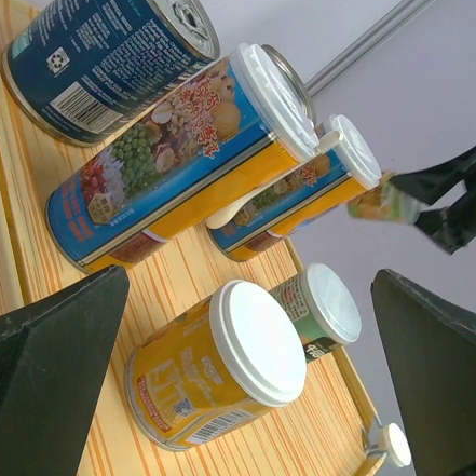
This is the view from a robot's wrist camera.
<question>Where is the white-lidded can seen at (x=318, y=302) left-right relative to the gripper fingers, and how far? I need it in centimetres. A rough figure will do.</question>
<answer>right by 5 cm</answer>
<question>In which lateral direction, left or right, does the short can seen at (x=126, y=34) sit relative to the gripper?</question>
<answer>left</answer>
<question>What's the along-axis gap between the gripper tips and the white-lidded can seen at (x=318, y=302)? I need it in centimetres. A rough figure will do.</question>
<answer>6 cm</answer>
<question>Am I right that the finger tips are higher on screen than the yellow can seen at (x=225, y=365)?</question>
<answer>yes</answer>
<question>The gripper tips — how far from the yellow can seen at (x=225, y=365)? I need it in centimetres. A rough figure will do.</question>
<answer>5 cm</answer>
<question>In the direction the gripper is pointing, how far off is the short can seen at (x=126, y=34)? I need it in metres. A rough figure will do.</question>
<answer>0.14 m</answer>
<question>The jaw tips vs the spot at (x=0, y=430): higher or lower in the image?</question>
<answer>higher</answer>
